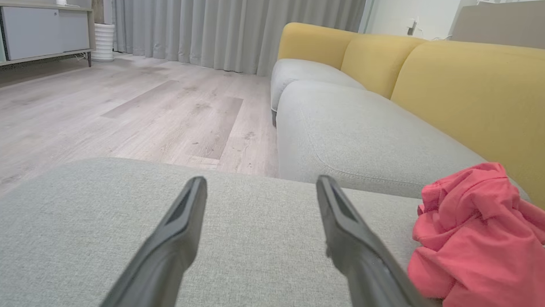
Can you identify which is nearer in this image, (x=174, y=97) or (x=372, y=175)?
(x=372, y=175)

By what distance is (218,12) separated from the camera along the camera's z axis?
130.63 inches

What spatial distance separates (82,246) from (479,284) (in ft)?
1.115

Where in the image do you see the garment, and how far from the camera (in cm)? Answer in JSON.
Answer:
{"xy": [491, 258], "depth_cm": 21.9}

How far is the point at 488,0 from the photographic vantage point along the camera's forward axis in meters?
1.578

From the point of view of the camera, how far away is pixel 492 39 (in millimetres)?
1341

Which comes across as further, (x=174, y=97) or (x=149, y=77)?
(x=149, y=77)

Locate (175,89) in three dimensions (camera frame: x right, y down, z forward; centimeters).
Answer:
(-79.2, -52.3, 228.9)

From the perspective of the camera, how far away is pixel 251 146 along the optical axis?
1.490 m

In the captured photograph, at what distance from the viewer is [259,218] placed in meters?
0.335

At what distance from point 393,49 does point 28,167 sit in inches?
74.41

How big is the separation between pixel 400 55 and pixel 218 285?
1.716 metres

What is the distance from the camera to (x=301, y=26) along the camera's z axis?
8.865 feet

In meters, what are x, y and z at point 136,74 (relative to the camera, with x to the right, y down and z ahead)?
(-1.251, -0.733, 2.550)

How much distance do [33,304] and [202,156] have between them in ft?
3.605

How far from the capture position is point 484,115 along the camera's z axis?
932 mm

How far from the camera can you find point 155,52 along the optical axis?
349.4 centimetres

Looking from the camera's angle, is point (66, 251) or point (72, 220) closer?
point (66, 251)
